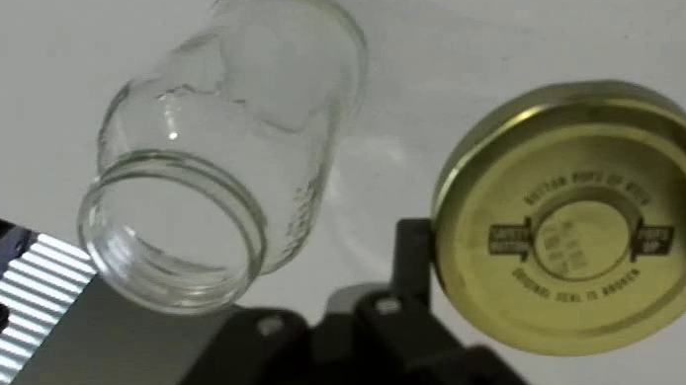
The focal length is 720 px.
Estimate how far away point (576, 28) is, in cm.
36.9
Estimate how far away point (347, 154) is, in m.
0.416
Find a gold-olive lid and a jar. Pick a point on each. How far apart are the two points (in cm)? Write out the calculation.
Gold-olive lid: at (582, 315), depth ≈ 16.5 cm
Jar: at (229, 117), depth ≈ 24.7 cm
Gap in the image plane ≈ 11.8 cm
Depth gap = 24.7 - 16.5 = 8.2 cm
Total distance = √(gap in the image plane² + depth gap²) = √(11.8² + 8.2²) = 14.4 cm
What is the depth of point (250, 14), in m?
0.325
